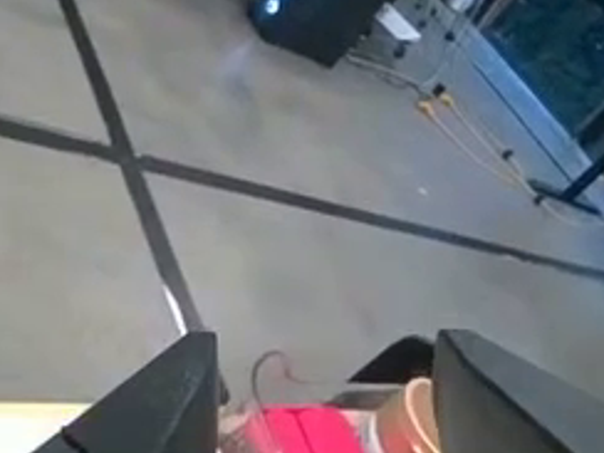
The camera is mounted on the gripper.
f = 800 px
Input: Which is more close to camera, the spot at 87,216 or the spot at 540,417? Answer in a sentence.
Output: The spot at 540,417 is closer.
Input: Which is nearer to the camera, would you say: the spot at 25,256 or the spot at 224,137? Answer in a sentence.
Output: The spot at 25,256 is closest.
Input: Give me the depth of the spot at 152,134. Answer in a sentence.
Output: I'd estimate 8.2 feet.
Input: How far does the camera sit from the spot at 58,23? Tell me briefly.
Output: Roughly 8.6 feet.
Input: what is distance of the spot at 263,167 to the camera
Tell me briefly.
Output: Approximately 9.2 feet.
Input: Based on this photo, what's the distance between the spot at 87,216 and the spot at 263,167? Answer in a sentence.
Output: I'd say 3.0 feet.
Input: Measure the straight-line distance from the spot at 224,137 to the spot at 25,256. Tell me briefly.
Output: Around 3.7 feet.
